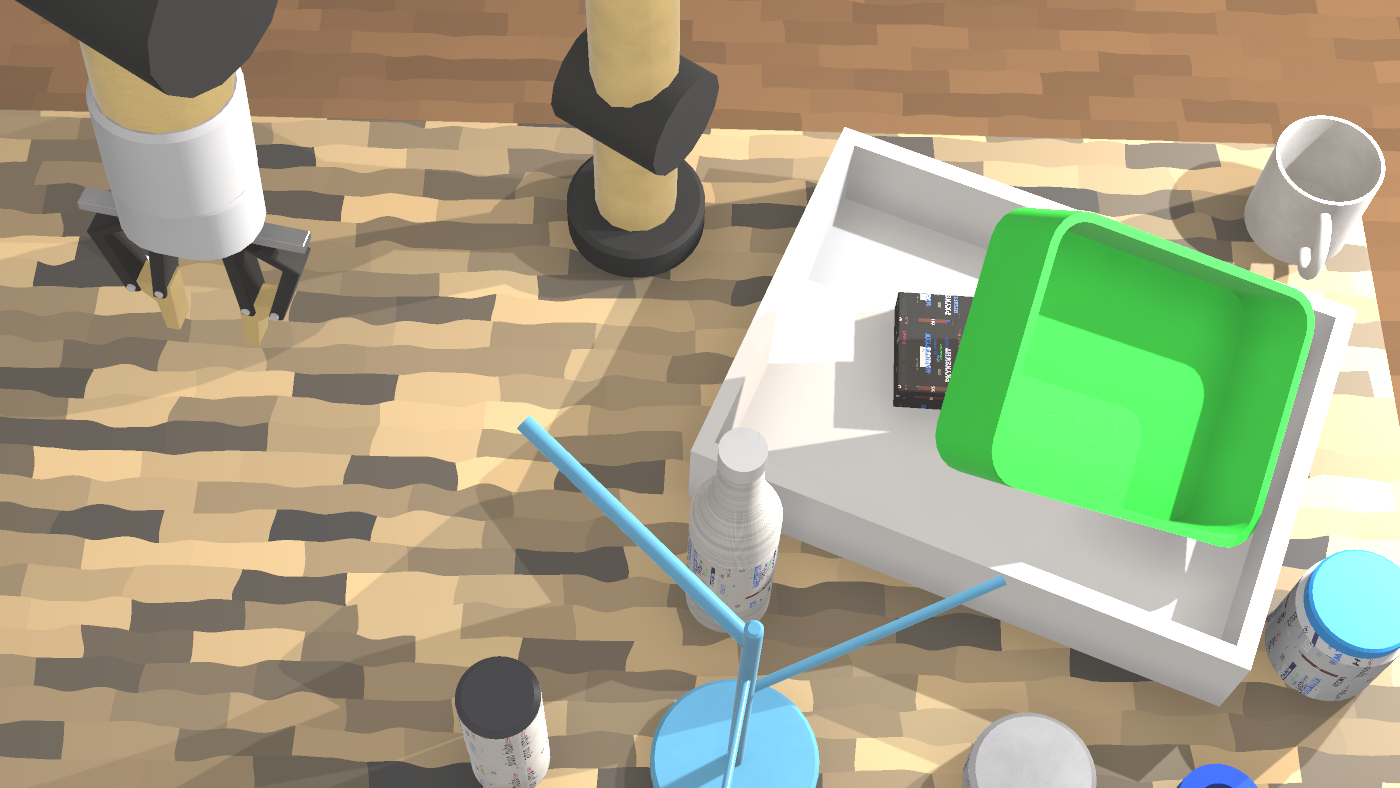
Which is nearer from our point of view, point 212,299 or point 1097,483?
point 1097,483

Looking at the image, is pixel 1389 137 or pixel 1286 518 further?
pixel 1389 137

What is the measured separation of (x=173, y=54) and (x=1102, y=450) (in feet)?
2.502

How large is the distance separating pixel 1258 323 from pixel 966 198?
0.768ft

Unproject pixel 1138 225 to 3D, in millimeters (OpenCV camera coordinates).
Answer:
(347, -133, 1478)

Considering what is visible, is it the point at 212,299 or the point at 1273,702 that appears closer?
the point at 1273,702

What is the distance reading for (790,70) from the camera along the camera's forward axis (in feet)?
8.570

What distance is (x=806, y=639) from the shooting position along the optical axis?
4.291 feet

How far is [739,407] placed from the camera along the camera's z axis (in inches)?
53.01

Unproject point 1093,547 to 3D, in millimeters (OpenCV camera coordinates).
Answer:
(283, 110, 1343)

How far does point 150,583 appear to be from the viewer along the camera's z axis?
4.312 ft

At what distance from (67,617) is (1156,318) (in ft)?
2.596

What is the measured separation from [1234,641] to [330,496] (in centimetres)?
64.0

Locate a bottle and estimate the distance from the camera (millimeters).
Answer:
[735,529], 1170 millimeters

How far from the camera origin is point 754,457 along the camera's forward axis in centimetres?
111.6

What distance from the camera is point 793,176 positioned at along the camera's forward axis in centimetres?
149.1

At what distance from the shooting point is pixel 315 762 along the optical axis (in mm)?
1257

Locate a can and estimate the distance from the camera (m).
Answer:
(503, 723), 1.135 m

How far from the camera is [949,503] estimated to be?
1357 mm
